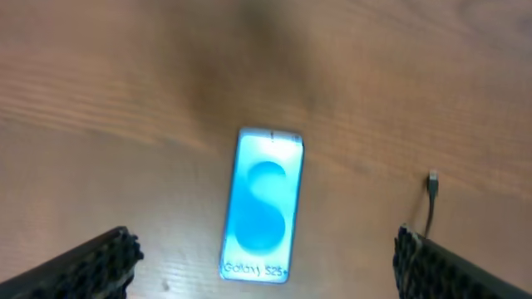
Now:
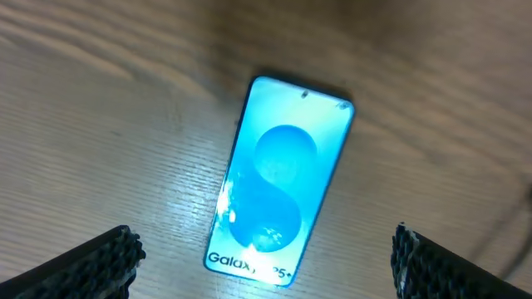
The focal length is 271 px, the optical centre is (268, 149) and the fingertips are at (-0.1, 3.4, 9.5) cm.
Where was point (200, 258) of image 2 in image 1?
[217, 272]
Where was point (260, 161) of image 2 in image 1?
[252, 187]
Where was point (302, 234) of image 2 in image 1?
[287, 236]
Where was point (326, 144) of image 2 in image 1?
[291, 170]
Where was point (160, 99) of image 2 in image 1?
[179, 156]
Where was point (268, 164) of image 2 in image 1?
[257, 189]
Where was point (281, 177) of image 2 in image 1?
[266, 195]
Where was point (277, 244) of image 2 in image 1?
[271, 247]
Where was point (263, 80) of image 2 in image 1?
[244, 131]
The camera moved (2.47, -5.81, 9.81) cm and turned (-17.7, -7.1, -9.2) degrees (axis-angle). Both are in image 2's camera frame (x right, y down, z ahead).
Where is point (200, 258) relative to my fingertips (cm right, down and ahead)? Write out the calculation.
In image 1: (217, 272)
Lens distortion: small
Without the rotation = (217, 272) rotated by (17.7, 7.1, 9.2) degrees = (243, 174)
Shift in y = 174 - 258 = -84 px
Pixels from centre = 174 - 149 = 25 px
Depth = (focal length * move down - pixels from centre * move ahead) / shift = (271 * (-5.81) - 25 * 9.81) / (-84) = (-1574.51 - 245.25) / (-84) = -1819.76 / (-84) = 21.7 cm
Right of the camera = (x - centre x) * depth / focal length = (200 - 268) * 21.7 / 271 = -5.4 cm
Down from the camera = (y - centre y) * depth / focal length = (258 - 149) * 21.7 / 271 = 8.7 cm
From the fingertips = (right, down, depth) - fingertips = (-5.4, 8.7, 21.7) - (-0.1, 3.4, 9.5) = (-5.3, 5.3, 12.2) cm
Between the fingers? no
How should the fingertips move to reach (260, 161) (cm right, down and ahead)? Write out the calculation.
In image 1: (252, 187)
Lens distortion: small
Without the rotation = (252, 187) rotated by (17.7, 7.1, 9.2) degrees = (287, 103)
Shift in y = 103 - 161 = -58 px
Pixels from centre = 103 - 149 = -46 px
Depth = (focal length * move down - pixels from centre * move ahead) / shift = (271 * (-5.81) - (-46) * 9.81) / (-58) = (-1574.51 - (-451.26)) / (-58) = -1123.25 / (-58) = 19.4 cm
Right of the camera = (x - centre x) * depth / focal length = (260 - 268) * 19.4 / 271 = -0.6 cm
Down from the camera = (y - centre y) * depth / focal length = (161 - 149) * 19.4 / 271 = 0.9 cm
From the fingertips = (right, down, depth) - fingertips = (-0.6, 0.9, 19.4) - (-0.1, 3.4, 9.5) = (-0.5, -2.5, 9.9) cm
Between the fingers? no
